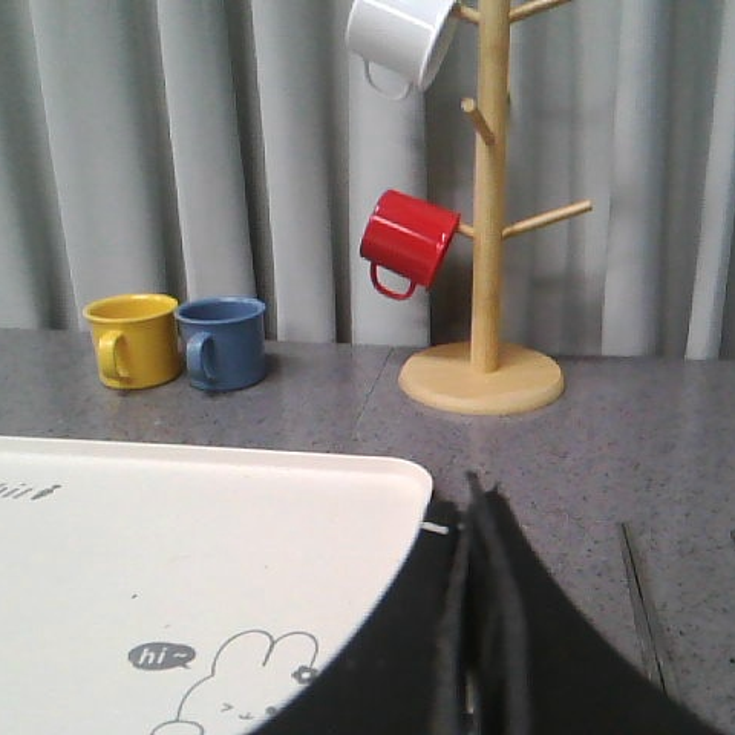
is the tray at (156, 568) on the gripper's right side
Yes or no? no
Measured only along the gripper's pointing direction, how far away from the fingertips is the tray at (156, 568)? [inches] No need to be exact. ~10 in
